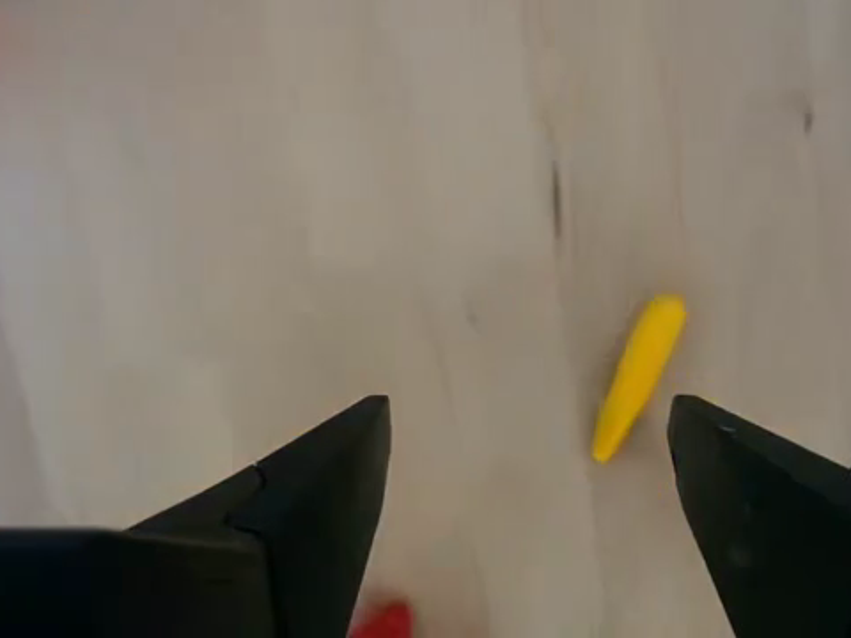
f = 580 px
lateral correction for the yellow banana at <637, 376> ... Right.
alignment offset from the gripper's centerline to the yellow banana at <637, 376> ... Right 5 cm; down 3 cm.
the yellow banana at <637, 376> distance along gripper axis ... 9 cm.
